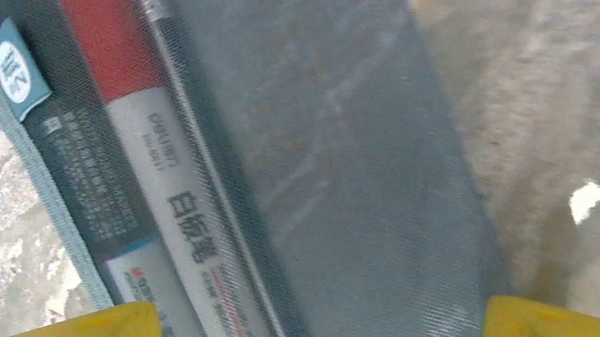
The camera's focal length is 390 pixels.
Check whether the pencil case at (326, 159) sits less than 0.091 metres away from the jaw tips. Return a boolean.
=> True
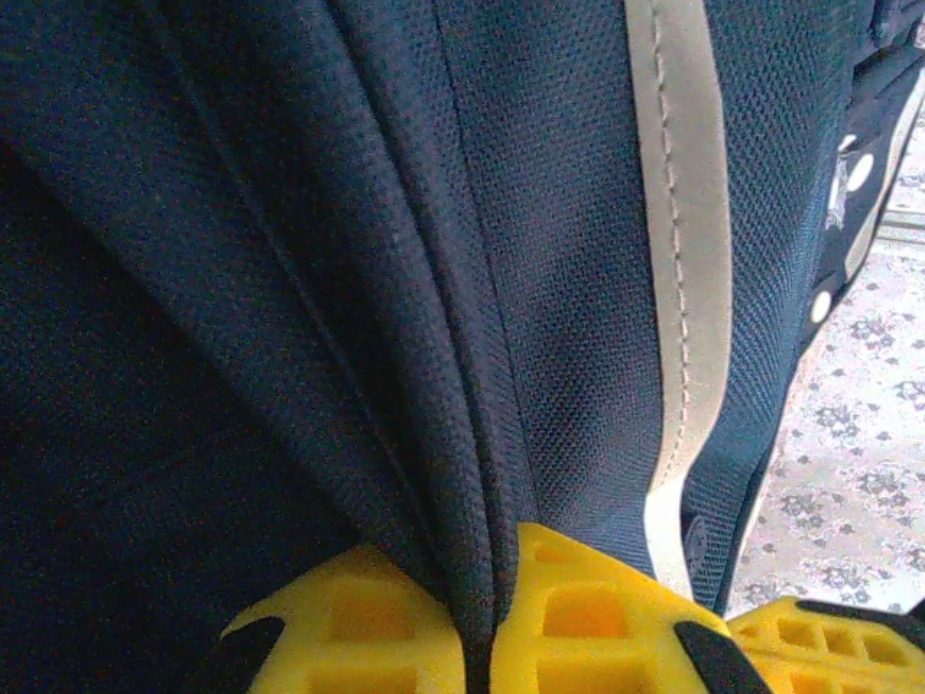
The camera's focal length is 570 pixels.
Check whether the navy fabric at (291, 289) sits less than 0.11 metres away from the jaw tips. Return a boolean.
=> True
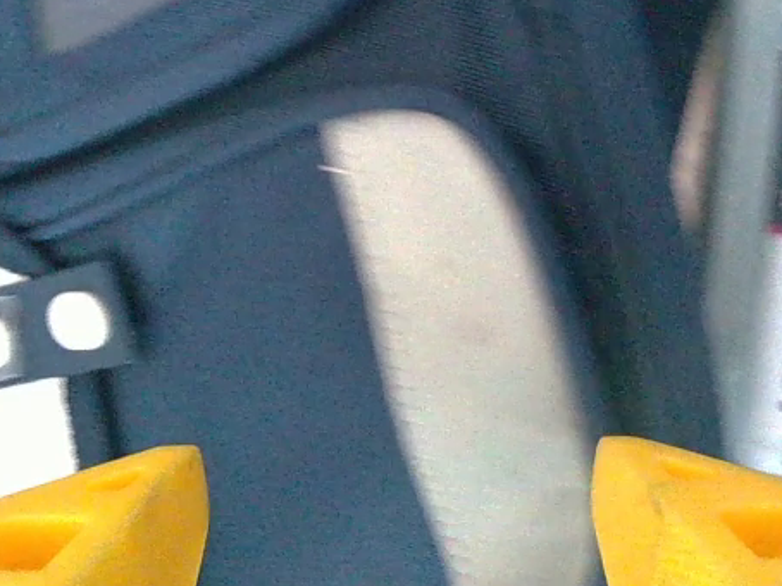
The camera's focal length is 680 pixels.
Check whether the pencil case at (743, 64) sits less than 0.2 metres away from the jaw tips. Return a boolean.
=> True
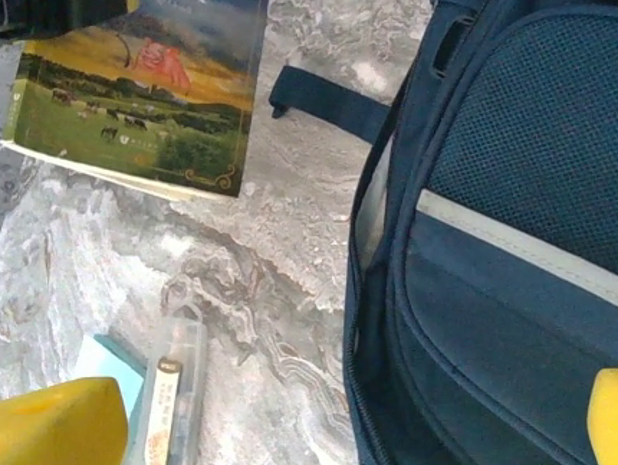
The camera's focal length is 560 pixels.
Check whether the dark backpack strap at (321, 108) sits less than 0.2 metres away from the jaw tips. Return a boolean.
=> False
